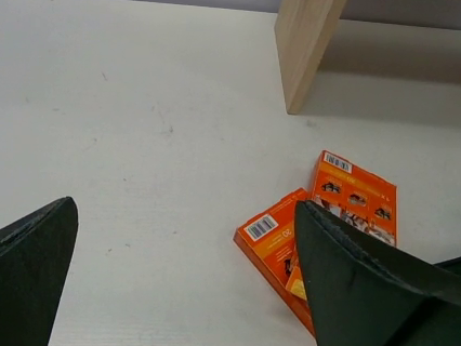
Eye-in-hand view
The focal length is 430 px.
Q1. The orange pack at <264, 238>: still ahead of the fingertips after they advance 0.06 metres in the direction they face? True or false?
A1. true

